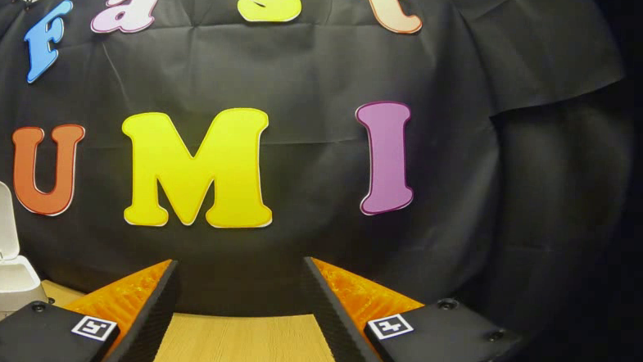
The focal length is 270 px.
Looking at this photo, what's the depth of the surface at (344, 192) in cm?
60.5 cm
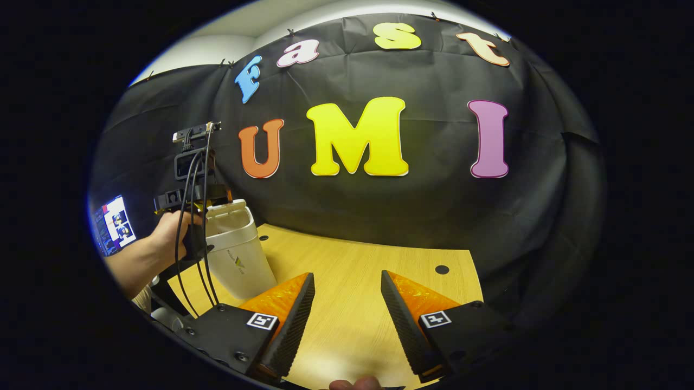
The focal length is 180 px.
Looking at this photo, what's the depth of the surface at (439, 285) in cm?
45.6 cm
